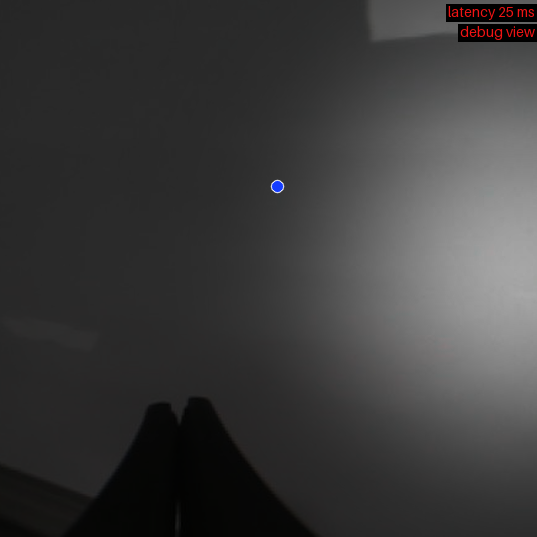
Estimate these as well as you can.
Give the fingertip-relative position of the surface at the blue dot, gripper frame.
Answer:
30 mm to the right; 32 mm up; 90 mm forward
